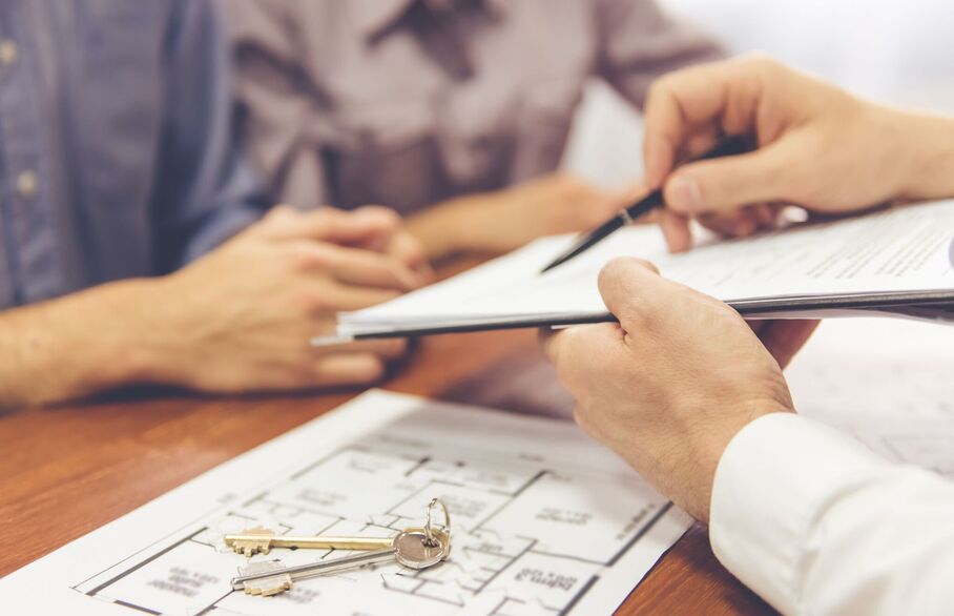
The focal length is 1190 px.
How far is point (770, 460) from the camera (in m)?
0.390
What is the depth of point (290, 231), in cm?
63.8
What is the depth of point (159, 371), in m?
0.592
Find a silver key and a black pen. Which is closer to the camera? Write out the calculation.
Silver key: pixel (399, 551), depth ≈ 42.0 cm
Black pen: pixel (641, 206), depth ≈ 58.0 cm
Compare the depths: 42.0 < 58.0
Answer: silver key
